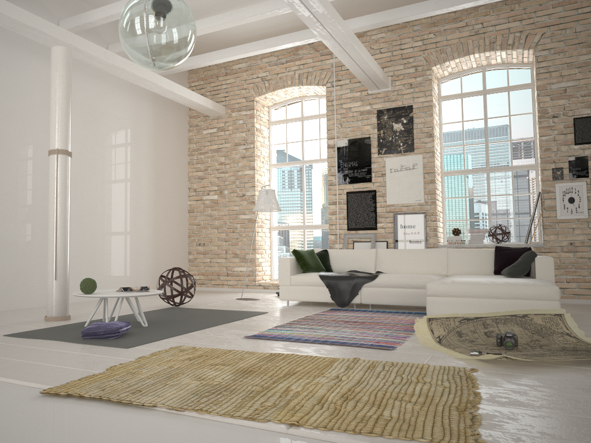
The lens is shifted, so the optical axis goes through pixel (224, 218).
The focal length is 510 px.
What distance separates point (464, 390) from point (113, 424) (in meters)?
1.79

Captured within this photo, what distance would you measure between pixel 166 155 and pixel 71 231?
9.44 feet

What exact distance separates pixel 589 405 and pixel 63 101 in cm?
540

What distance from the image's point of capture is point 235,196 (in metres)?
10.1

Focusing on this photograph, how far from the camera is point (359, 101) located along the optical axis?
892 centimetres

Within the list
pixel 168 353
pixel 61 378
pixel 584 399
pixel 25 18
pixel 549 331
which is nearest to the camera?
pixel 584 399

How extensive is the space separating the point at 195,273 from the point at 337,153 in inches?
145

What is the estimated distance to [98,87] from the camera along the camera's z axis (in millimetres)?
8476

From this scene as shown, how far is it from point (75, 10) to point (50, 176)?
3662mm

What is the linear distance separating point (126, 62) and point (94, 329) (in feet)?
15.4

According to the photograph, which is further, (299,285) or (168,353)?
(299,285)

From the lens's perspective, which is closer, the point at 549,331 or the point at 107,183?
the point at 549,331

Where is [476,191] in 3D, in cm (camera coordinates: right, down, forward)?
(418, -45, 854)

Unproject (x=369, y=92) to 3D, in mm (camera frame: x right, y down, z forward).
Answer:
(2476, -2175, 8818)

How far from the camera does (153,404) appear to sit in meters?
2.49

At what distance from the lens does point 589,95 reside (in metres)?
7.26

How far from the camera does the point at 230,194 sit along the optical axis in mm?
10113

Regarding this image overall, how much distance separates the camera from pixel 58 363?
3467 mm

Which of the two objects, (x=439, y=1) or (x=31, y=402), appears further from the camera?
(x=439, y=1)

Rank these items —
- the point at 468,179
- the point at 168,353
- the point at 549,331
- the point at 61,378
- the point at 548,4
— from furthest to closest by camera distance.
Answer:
the point at 468,179
the point at 548,4
the point at 549,331
the point at 168,353
the point at 61,378

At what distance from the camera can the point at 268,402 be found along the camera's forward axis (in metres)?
2.49

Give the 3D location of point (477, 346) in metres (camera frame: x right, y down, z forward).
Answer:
(1.93, 0.98, 3.94)

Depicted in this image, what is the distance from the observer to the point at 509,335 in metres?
3.89
